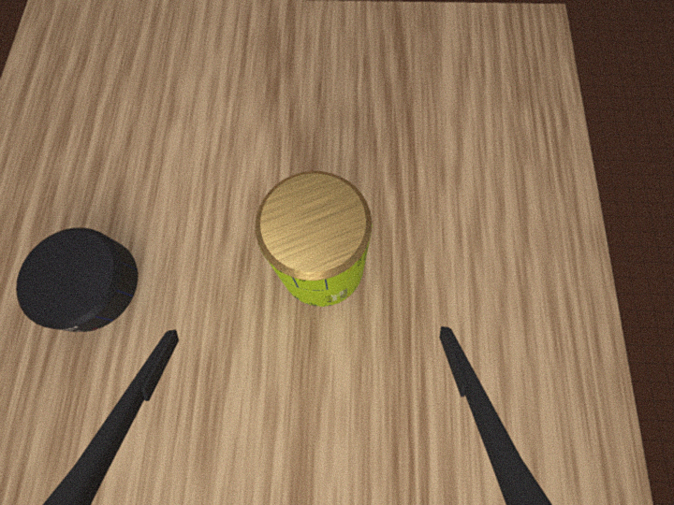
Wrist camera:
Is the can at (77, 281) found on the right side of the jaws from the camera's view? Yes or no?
no
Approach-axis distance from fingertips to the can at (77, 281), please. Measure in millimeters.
~138mm
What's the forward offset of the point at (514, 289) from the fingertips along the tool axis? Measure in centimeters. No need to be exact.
~15cm
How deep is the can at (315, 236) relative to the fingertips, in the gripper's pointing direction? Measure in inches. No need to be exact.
~3in
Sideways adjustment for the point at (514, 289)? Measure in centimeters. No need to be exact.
right 17cm
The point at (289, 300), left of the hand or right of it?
left
